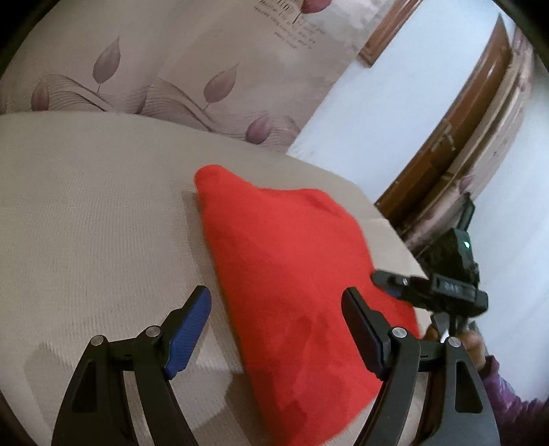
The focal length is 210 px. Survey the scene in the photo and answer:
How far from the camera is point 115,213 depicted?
171 millimetres

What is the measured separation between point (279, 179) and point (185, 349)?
0.361 m

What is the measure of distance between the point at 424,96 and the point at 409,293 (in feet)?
2.386

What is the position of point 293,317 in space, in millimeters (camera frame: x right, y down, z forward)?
(12, 60, 139)

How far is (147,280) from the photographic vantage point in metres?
0.149

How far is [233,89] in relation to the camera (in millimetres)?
334

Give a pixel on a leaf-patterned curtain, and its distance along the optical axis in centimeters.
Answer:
(192, 62), 25.1 centimeters

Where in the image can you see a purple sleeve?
(507, 394)

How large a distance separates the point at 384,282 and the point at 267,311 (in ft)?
0.484

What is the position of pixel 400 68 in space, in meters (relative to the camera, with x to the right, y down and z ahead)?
(0.358, -0.467, 0.396)

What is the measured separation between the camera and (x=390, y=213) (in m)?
1.021

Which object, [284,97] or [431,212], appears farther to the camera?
[431,212]

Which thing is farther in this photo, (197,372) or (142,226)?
(142,226)

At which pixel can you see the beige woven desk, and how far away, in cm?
(95, 220), 15.3 cm

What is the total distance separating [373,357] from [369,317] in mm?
19

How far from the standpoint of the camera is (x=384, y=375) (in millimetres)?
58

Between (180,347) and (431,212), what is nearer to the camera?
(180,347)

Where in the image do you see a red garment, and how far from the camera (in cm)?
(292,291), 15.0 cm

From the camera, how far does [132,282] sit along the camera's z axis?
0.141 metres

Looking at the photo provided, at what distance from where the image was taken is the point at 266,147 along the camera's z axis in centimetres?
49.0

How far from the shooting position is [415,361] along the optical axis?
0.052 m
